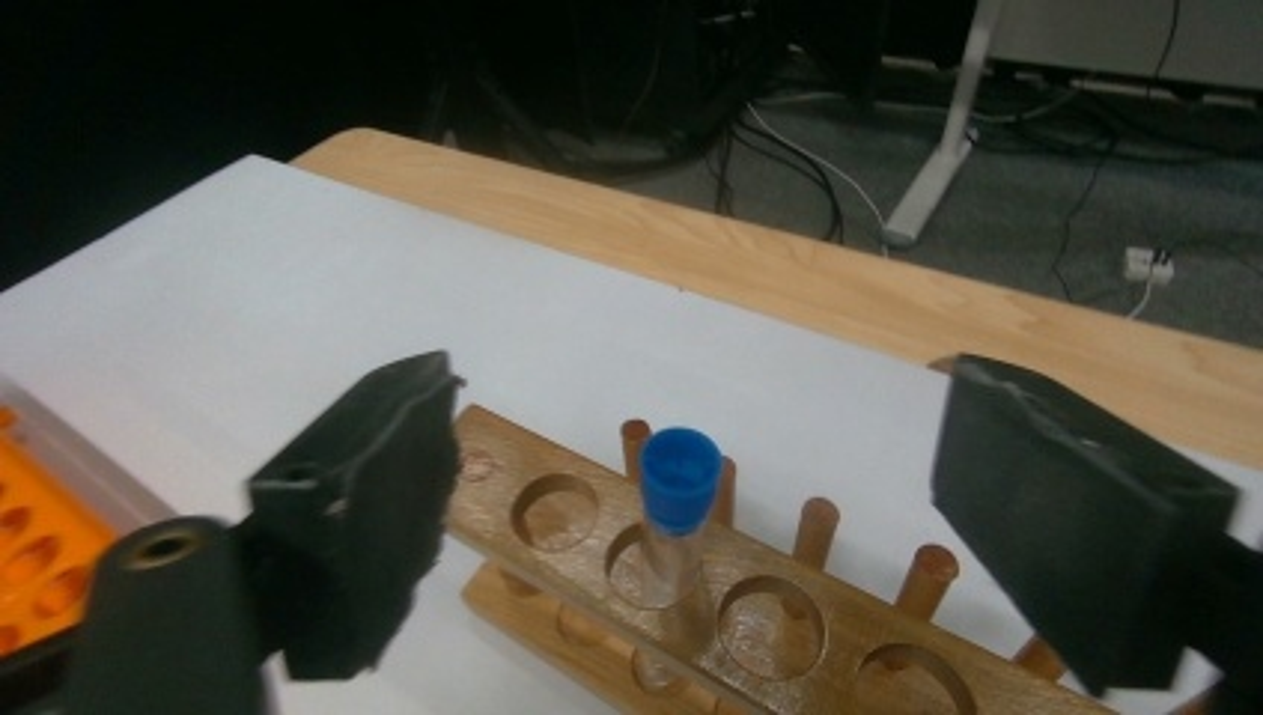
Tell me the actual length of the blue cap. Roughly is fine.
About 0.02 metres

